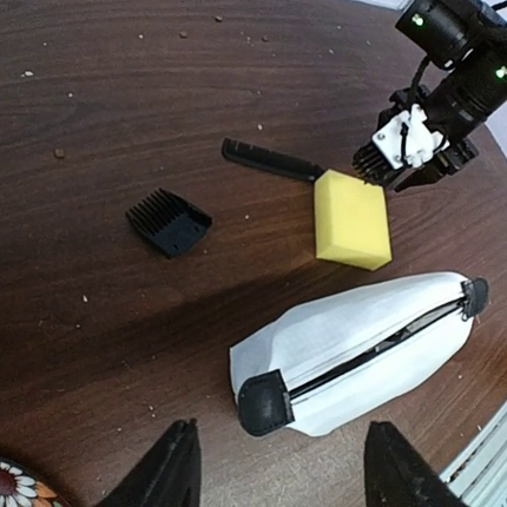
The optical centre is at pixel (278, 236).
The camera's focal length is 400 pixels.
> What is the camera-relative position of the comb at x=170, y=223, in mm, with the axes x right, y down, z forward?
[-90, -10, 319]
